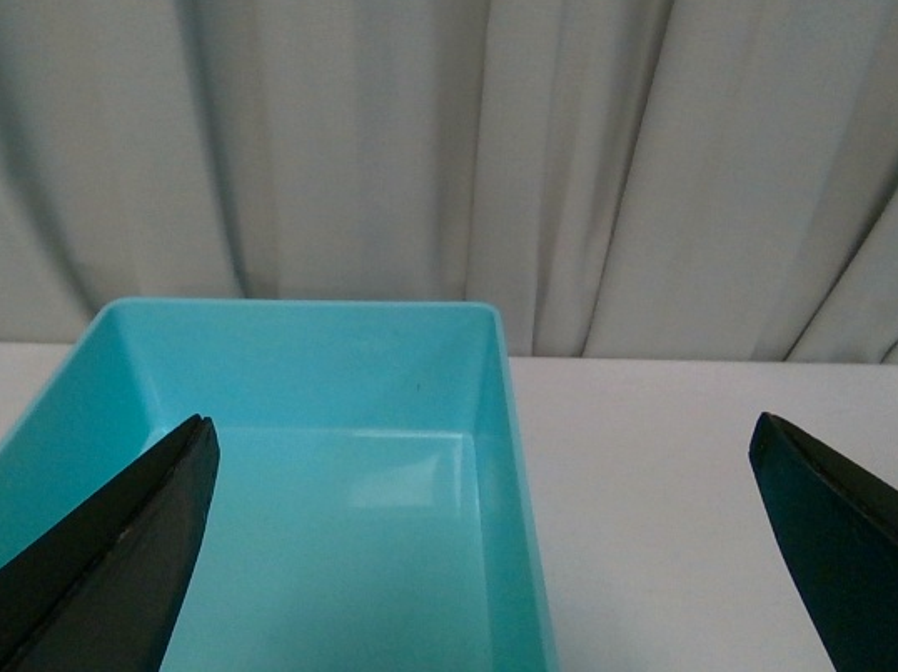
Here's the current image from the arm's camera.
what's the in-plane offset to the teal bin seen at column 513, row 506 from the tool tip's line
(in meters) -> right: 0.035, down: 0.161
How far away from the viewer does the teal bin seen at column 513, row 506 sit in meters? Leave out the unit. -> 0.290
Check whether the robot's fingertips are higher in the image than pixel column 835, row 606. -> yes
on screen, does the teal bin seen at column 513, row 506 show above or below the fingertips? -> below
